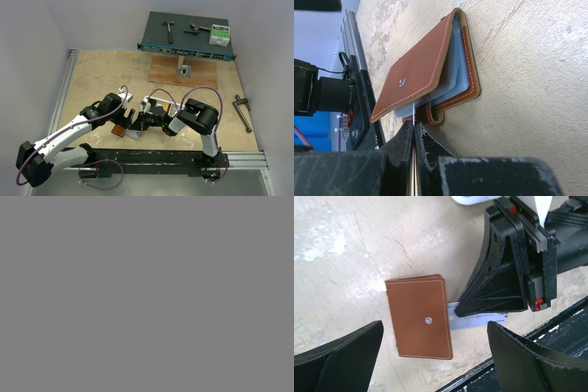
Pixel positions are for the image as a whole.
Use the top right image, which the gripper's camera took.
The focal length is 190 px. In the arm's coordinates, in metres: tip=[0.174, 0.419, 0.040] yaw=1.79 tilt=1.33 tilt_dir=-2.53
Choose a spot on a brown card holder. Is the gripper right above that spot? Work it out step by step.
Brown card holder: pixel (420, 69)
Spot straight below the gripper: (442, 128)
Error right in the picture ≈ 0.019 m (measured parallel to the ground, though from here the point appears left of the landing spot)
Error up in the picture ≈ 0.039 m
Picture right, in the arm's axes = (cos(yaw), sin(yaw)) = (cos(1.79), sin(1.79)) = (-0.217, 0.976)
Picture up, in the arm's axes = (-sin(yaw), cos(yaw)) = (-0.976, -0.217)
Move = error right × picture right + error up × picture up = 0.019 × (-0.217, 0.976) + 0.039 × (-0.976, -0.217) = (-0.042, 0.010) m
Goal = tip + move = (0.174, 0.419) + (-0.042, 0.010) = (0.132, 0.429) m
Distance to move = √((-0.042)² + 0.010²) = 0.043 m
Lined up (within 0.02 m)? 0.043 ≥ 0.02, so no
